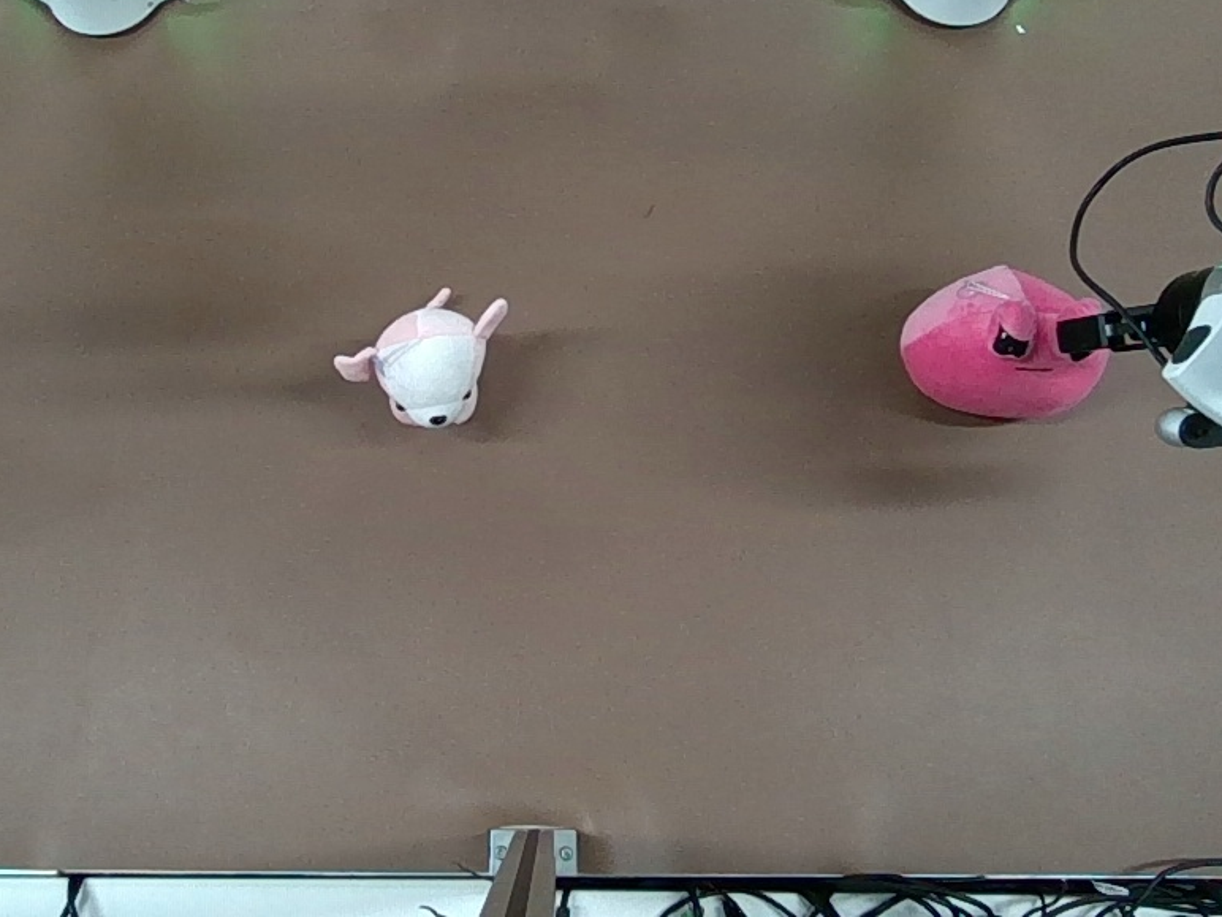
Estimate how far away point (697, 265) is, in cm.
116.8
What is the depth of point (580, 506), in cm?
107.5
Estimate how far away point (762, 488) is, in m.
1.08
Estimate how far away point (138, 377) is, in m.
1.14
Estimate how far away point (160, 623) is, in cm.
104.2
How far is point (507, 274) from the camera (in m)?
1.17
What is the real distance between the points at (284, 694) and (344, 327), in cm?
38.6
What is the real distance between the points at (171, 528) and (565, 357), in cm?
44.9
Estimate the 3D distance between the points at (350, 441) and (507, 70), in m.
0.48
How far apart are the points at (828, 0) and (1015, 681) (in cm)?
81.4
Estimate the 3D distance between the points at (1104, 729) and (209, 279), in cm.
102.4
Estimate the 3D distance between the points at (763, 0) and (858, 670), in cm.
79.6
